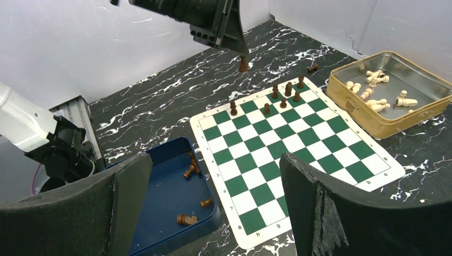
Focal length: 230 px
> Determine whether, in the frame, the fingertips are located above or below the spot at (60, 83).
below
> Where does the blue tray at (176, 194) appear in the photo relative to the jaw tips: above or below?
below
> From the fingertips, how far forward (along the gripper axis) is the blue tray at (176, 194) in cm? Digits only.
11.3
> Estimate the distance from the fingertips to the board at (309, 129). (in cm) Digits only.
40.9
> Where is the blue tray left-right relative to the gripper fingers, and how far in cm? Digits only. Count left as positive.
8.8
